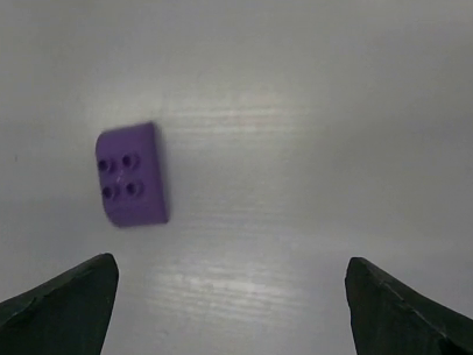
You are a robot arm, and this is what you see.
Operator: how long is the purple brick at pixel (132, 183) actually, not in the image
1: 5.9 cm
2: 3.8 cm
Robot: 1
